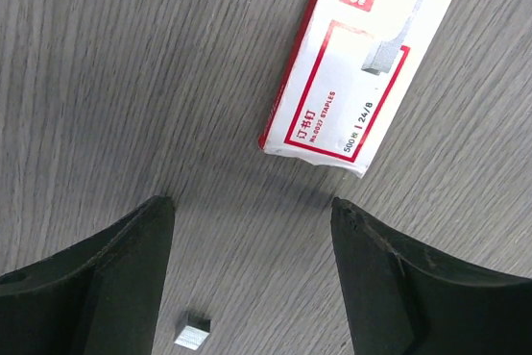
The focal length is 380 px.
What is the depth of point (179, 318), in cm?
18.2
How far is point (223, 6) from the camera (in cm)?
12.0
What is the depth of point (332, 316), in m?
0.18
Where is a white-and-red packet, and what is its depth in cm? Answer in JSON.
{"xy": [378, 5], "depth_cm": 11.0}
